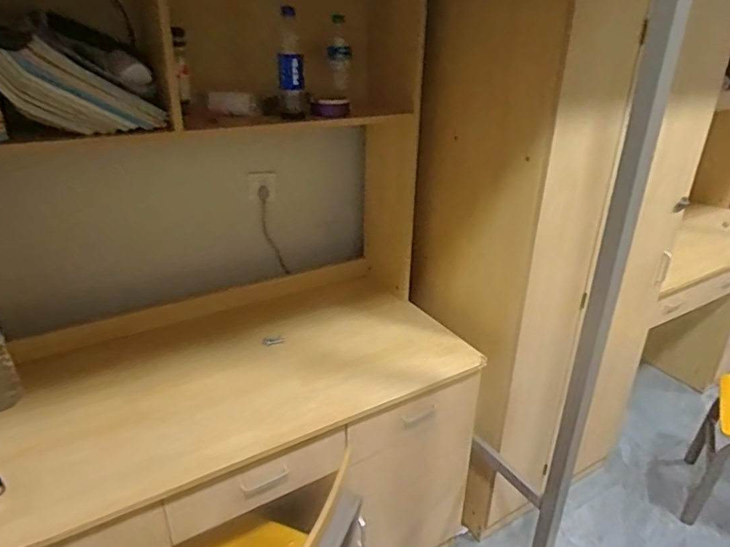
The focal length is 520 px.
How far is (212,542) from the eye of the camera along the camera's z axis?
3.746 ft

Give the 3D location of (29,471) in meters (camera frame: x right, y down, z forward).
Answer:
(-0.612, 0.363, 0.974)

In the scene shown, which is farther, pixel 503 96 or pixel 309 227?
pixel 309 227

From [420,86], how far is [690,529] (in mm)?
1602

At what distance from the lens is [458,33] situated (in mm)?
1260

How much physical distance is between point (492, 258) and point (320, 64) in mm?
659

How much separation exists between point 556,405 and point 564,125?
699 mm

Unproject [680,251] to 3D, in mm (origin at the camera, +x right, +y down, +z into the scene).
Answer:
(1139, -81, 1845)

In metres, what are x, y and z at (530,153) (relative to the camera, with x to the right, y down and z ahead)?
(0.371, -0.268, 1.154)

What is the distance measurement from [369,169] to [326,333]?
483 millimetres

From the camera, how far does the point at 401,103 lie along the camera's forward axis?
145.5 centimetres

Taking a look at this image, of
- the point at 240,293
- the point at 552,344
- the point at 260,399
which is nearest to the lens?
the point at 260,399

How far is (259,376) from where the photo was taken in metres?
1.24

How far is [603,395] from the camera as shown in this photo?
1.70 meters

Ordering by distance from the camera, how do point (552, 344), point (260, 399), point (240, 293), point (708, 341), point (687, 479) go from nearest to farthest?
1. point (260, 399)
2. point (552, 344)
3. point (240, 293)
4. point (687, 479)
5. point (708, 341)

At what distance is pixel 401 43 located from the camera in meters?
1.36

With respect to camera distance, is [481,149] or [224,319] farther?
[224,319]

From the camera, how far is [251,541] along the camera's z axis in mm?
1152

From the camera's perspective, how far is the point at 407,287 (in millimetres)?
1528

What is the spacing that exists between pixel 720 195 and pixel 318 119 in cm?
197.0

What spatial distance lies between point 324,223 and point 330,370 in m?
0.52

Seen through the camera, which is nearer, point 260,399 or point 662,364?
point 260,399

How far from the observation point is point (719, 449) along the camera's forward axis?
62.97 inches
